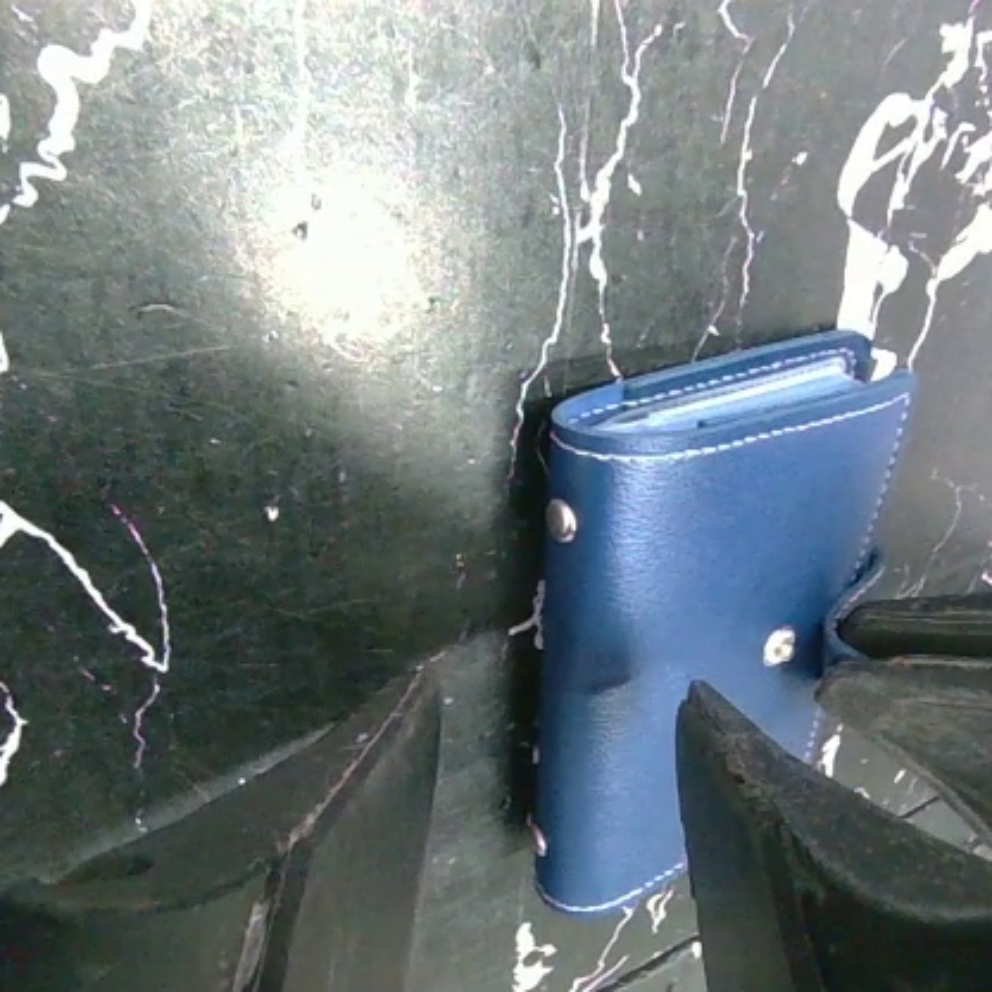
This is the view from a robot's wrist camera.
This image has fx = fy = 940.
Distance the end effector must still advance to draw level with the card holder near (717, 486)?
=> 0.9 inches.
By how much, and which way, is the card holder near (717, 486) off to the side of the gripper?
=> 1.0 inches right.
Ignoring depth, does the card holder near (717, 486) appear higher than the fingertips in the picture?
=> Yes.
